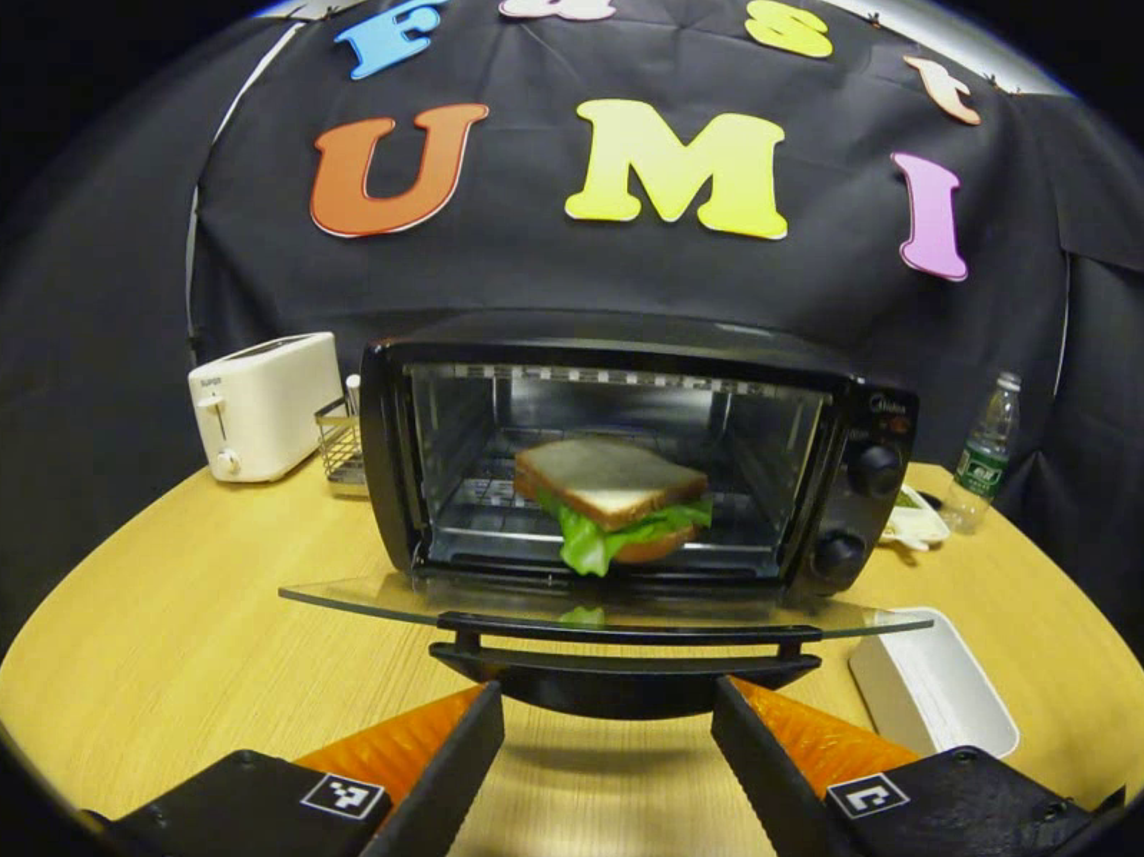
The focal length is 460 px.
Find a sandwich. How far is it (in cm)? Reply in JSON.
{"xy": [623, 498], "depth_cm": 27.7}
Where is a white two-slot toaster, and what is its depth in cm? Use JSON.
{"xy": [259, 391], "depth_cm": 36.9}
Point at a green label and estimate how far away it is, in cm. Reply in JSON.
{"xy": [980, 469], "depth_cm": 40.3}
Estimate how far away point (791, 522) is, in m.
0.294
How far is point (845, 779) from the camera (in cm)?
7.5
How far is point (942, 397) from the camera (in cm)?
66.6
